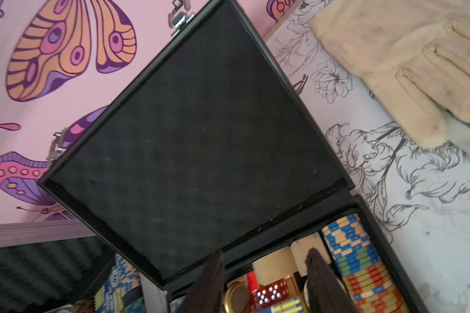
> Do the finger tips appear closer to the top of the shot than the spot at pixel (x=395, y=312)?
yes
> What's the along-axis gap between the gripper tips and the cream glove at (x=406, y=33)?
20.6 cm
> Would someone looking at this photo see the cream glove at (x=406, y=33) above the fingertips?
yes
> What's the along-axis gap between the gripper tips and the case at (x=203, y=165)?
13.0 cm
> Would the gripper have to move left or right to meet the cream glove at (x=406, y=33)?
right
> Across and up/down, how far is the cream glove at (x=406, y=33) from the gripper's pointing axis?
right: 16.1 cm; up: 8.4 cm
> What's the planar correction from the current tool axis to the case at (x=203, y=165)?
left: 6.7 cm; down: 3.5 cm
